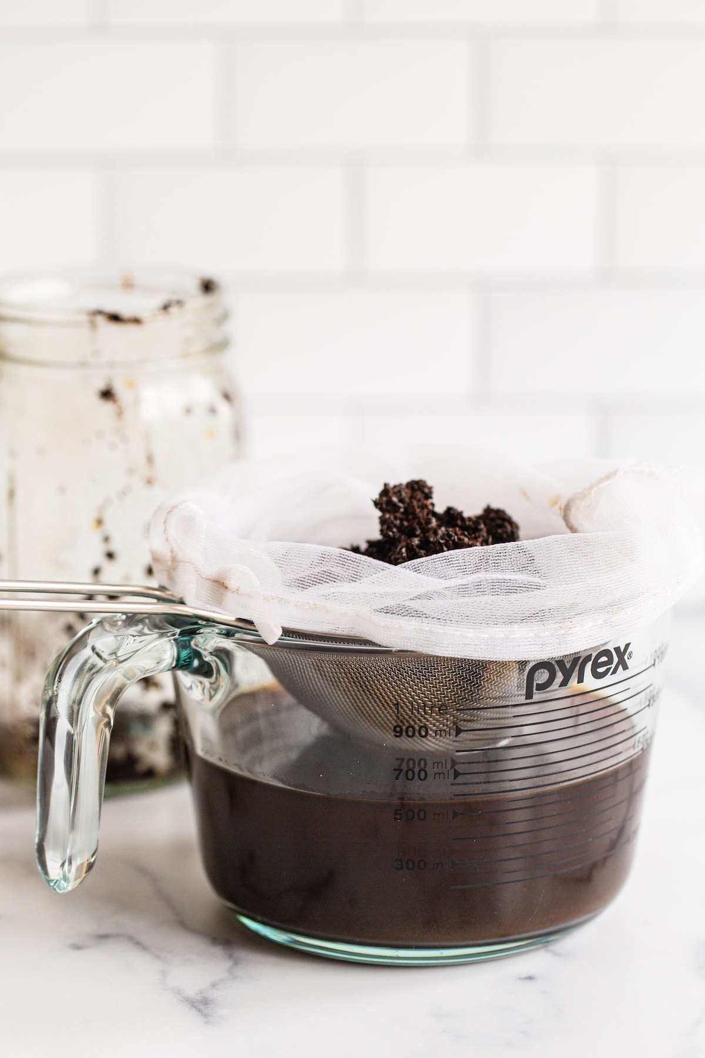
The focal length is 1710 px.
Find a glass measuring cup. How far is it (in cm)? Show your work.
Location: (371, 780)
Edge pixels: (42, 746), (637, 809)
Apparent size = √((637 − 42)² + (809 − 746)²) = 598 px
True size ≈ 18.7 cm
Depth = focal length × true size ÷ apparent size = 1710 × 18.7 ÷ 598 = 53.5 cm
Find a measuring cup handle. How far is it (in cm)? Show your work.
Location: (89, 733)
Edge pixels: (44, 879), (125, 617)
Apparent size = √((125 − 44)² + (879 − 617)²) = 274 px
True size ≈ 8.5 cm
Depth = focal length × true size ÷ apparent size = 1710 × 8.5 ÷ 274 = 53.0 cm
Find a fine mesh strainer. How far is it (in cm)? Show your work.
Location: (391, 687)
Edge pixels: (245, 648), (512, 707)
Apparent size = √((512 − 245)² + (707 − 648)²) = 273 px
True size ≈ 8.3 cm
Depth = focal length × true size ÷ apparent size = 1710 × 8.3 ÷ 273 = 52.0 cm
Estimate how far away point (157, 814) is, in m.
0.666
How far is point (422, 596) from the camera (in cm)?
51.3
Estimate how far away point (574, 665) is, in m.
0.526
